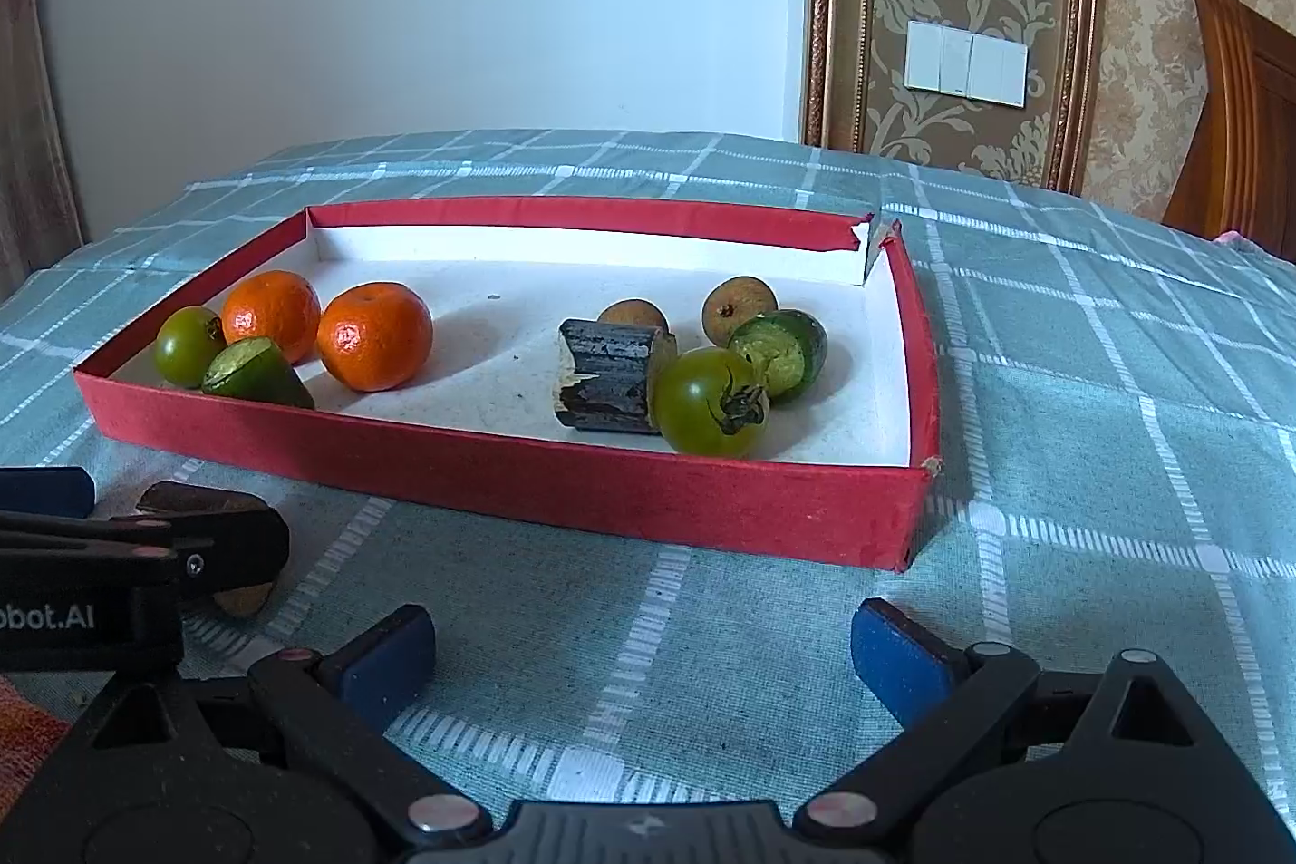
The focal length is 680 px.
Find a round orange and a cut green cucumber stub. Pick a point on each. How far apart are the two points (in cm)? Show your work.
Round orange: at (376, 331), depth ≈ 22.3 cm
Cut green cucumber stub: at (784, 344), depth ≈ 21.4 cm
Gap across the image ≈ 14.0 cm
Depth gap = 22.3 − 21.4 = 0.9 cm
Straight-line distance = √(gap across the image² + depth gap²) = √(14.0² + 0.9²) = 14.0 cm
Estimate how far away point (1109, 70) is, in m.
0.689
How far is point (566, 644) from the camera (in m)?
0.155
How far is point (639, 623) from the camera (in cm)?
16.0
